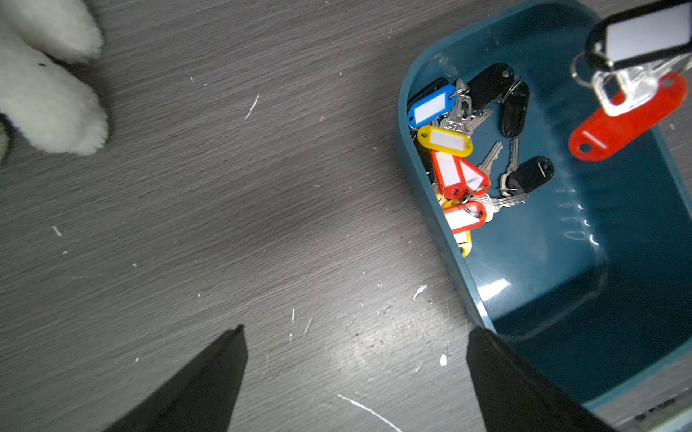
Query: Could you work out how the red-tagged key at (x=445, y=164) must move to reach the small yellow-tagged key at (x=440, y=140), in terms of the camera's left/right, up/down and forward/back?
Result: Left by 0.6cm / up by 1.8cm / back by 0.5cm
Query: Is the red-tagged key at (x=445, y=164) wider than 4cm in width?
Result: No
